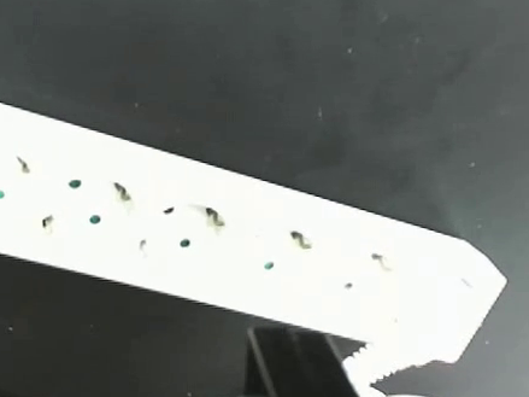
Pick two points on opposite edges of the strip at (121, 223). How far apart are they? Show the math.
True size: about 5.8 cm
Edge pixels: (105, 279), (144, 147)
Size in the image = sqrt((144 - 105)^2 + (279 - 147)^2) = 138 px
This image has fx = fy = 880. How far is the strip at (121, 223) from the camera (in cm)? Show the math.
Depth = focal length * true size / size in the image = 880 * 5.8 / 138 = 37.0 cm
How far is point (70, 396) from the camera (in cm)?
44.8
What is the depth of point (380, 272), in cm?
40.8
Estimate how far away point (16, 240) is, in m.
0.359
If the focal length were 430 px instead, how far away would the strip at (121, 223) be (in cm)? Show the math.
Depth = focal length * true size / size in the image = 430 * 5.8 / 138 = 18.1 cm
